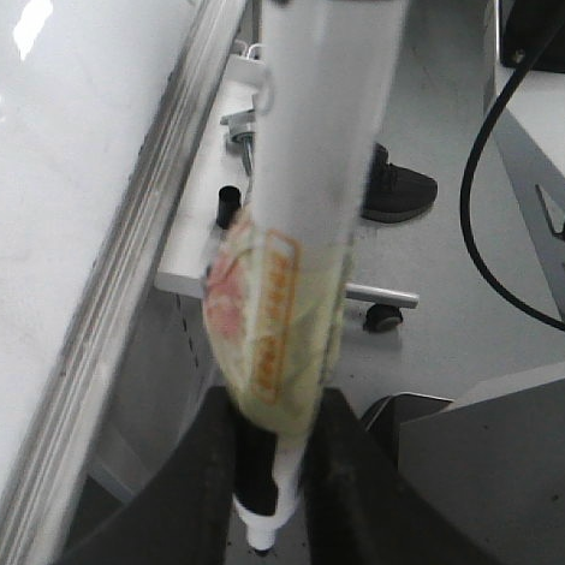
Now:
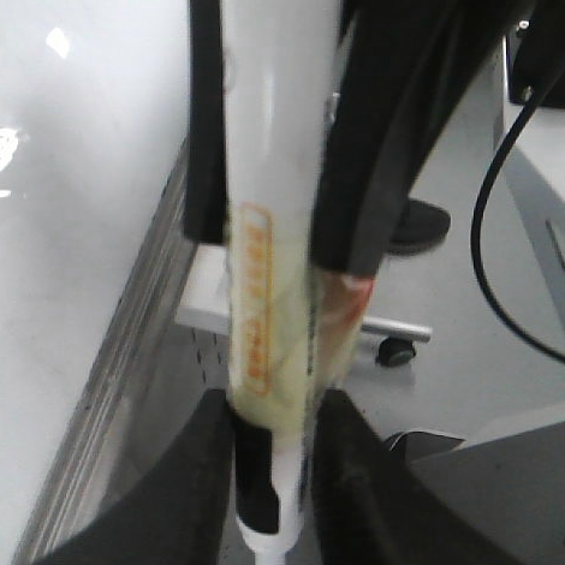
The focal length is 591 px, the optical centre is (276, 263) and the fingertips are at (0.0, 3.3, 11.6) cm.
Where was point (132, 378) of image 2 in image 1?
[110, 343]
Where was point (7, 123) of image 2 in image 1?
out of view
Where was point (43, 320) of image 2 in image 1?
[13, 282]
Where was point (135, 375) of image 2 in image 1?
[112, 340]
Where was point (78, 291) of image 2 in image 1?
[50, 253]
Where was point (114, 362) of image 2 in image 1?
[90, 326]
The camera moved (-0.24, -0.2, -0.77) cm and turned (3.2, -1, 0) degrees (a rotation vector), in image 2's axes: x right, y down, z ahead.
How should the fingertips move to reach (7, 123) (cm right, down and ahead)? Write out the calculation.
Same point in image 1: out of view, so can't triangulate
Estimated depth ≈ 19.3 cm
Right of the camera = (x - centre x) · depth / focal length = (7 - 276) · 19.3 / 591 = -8.8 cm
Down from the camera = (y - centre y) · depth / focal length = (123 - 263) · 19.3 / 591 = -4.6 cm
From the fingertips = (right, down, depth) - fingertips = (-8.8, -4.6, 19.3) - (0.0, 3.3, 11.6) = (-8.8, -7.9, 7.7) cm
Between the fingers? no
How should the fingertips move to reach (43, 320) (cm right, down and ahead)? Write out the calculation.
Same point in image 1: (13, 282)
Lens distortion: small
Corrected for the turn = (13, 282) rotated by (-3.2, 1, 0) degrees = (24, 315)
Shift in x = 24 - 43 = -19 px
Pixels from centre = 24 - 276 = -252 px
Depth = (focal length · move right - pixels from centre · move ahead) / shift = (591 · (-0.24) - (-252) · (-0.77)) / (-19) = (-141.84 - 194.04) / (-19) = -335.88 / (-19) = 17.7 cm
Right of the camera = (x - centre x) · depth / focal length = (43 - 276) · 17.7 / 591 = -7.0 cm
Down from the camera = (y - centre y) · depth / focal length = (320 - 263) · 17.7 / 591 = 1.7 cm
From the fingertips = (right, down, depth) - fingertips = (-7.0, 1.7, 17.7) - (0.0, 3.3, 11.6) = (-7.0, -1.6, 6.1) cm
Between the fingers? no
